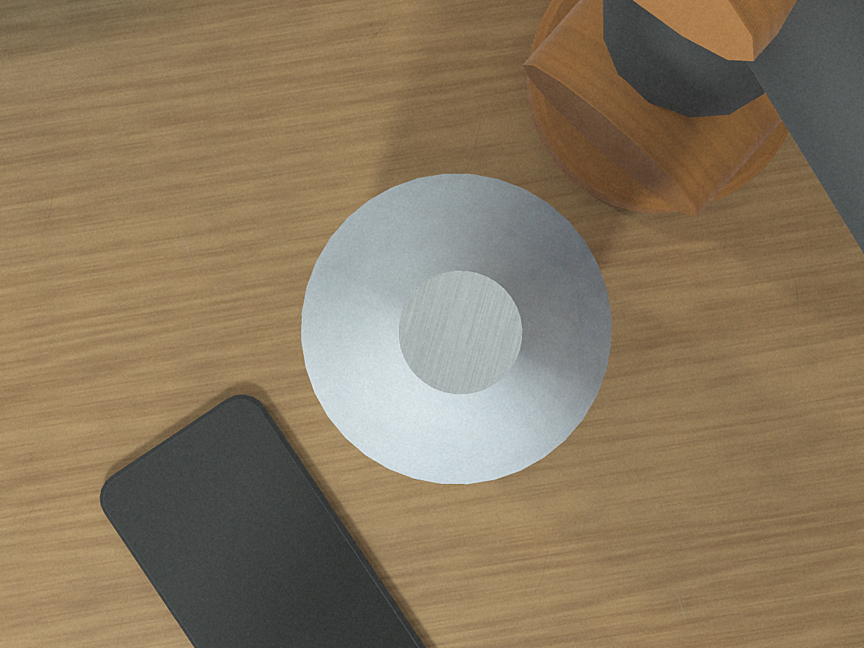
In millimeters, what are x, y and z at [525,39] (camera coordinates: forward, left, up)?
(779, -38, 114)

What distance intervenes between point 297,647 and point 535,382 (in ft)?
0.973

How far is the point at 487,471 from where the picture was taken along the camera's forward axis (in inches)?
21.35

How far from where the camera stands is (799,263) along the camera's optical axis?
2.559 ft

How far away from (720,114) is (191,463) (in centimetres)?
26.4

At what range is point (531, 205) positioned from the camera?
1.774 feet

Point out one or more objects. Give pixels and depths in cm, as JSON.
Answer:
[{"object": "bottle", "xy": [456, 328], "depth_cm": 46.9}]

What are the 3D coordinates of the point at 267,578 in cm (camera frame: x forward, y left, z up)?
(77.3, 6.6, -10.2)

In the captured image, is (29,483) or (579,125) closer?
(579,125)

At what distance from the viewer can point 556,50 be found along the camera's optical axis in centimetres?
65.3

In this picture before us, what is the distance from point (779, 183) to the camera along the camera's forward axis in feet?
2.558

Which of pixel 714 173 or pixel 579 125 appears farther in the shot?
pixel 579 125

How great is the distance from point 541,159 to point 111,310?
0.602 feet

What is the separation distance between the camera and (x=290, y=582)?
2.535 feet

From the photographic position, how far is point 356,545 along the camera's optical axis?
0.777 m

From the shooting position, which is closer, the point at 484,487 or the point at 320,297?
the point at 320,297

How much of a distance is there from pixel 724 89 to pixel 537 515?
0.797ft

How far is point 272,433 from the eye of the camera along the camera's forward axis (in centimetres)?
77.2
